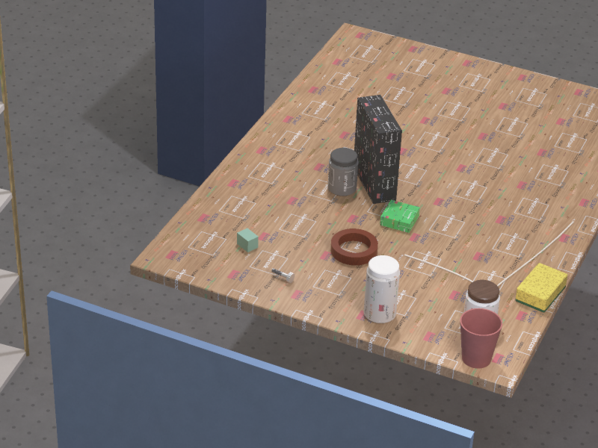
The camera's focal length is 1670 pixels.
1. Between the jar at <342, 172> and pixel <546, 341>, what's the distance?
~3.8 ft
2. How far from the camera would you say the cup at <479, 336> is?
~11.6 ft
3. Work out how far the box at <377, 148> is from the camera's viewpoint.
~13.0 ft
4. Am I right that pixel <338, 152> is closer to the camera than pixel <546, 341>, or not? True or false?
True
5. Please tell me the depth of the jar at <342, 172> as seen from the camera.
~13.2 ft
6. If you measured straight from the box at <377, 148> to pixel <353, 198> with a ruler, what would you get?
~0.6 ft
